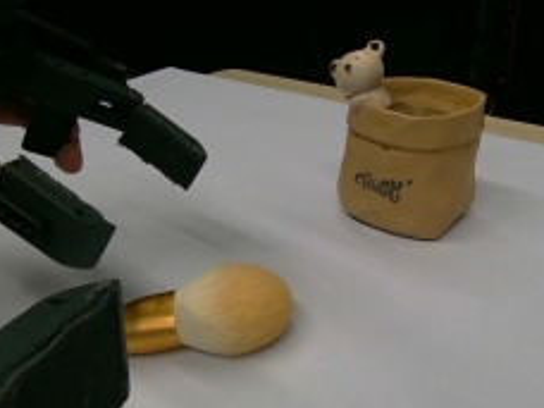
To grasp the tan pot, the gripper must open about 2.9 in.
